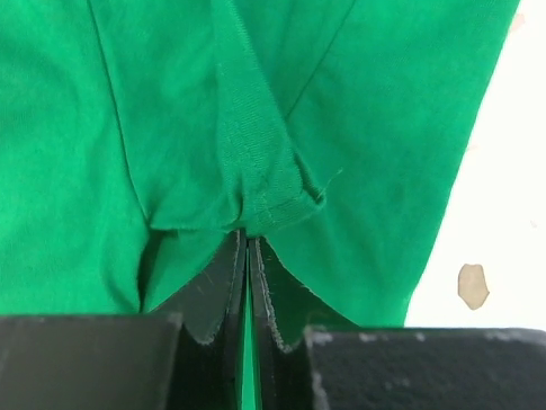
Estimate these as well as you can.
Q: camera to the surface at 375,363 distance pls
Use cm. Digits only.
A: 3.2
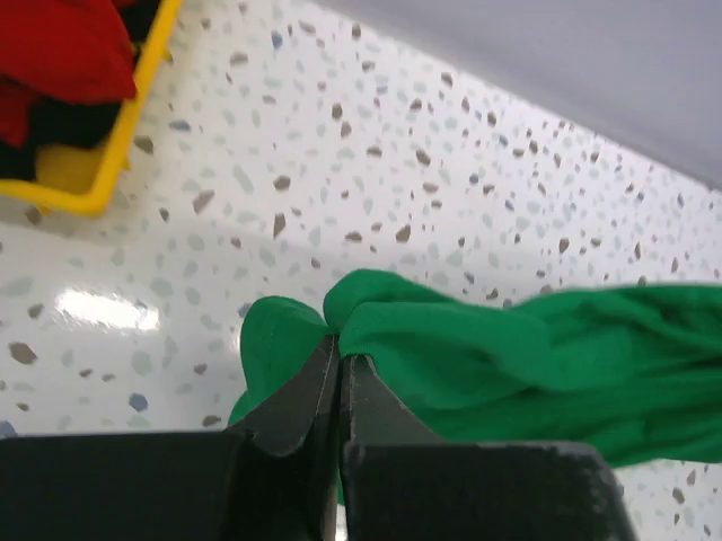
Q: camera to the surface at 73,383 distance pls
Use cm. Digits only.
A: 34.1
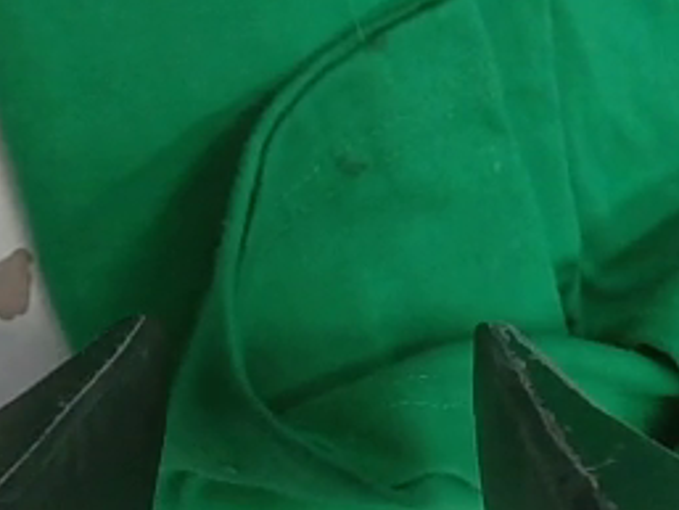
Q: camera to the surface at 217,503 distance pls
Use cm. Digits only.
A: 18.1
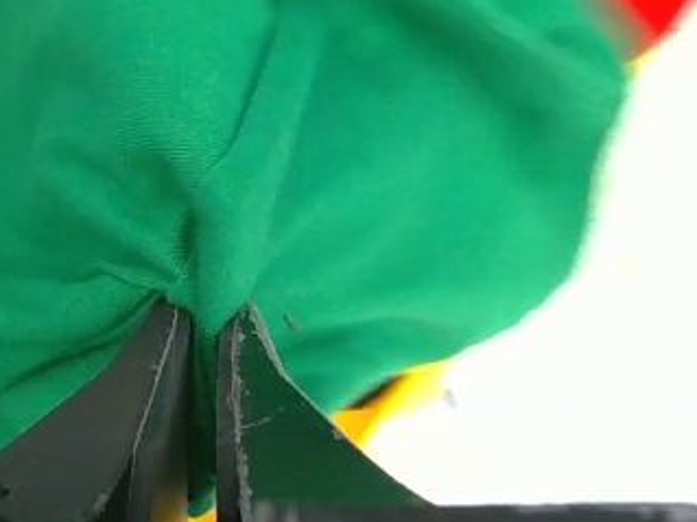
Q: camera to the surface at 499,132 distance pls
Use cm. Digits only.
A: 19.3
